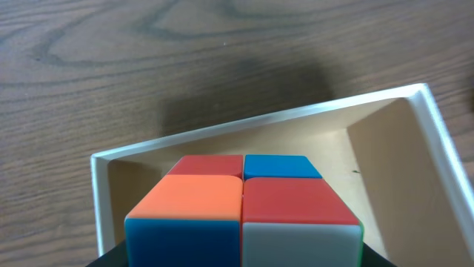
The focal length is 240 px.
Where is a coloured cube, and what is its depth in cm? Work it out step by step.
Pixel: (304, 230)
Edge pixels: (242, 222), (358, 222)
Apparent span = 358 - 242 = 116 px
Actual span ≈ 2.7 cm
Depth = focal length · actual span / apparent span = 240 · 2.7 / 116 = 5.6 cm
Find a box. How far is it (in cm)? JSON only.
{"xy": [372, 138], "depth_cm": 18.0}
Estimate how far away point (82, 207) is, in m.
0.22
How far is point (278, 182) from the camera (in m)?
0.07
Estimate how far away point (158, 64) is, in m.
0.25
